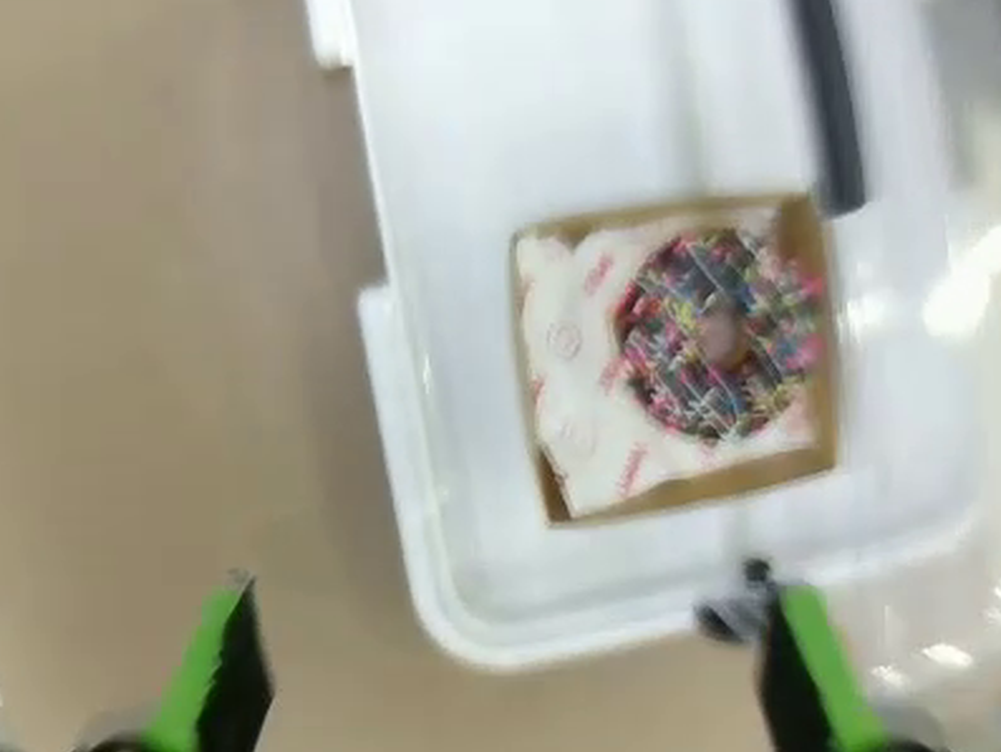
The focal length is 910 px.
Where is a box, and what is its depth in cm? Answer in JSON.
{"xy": [803, 240], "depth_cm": 39.1}
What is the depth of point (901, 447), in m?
0.436
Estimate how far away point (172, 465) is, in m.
0.417
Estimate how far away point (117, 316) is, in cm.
40.8
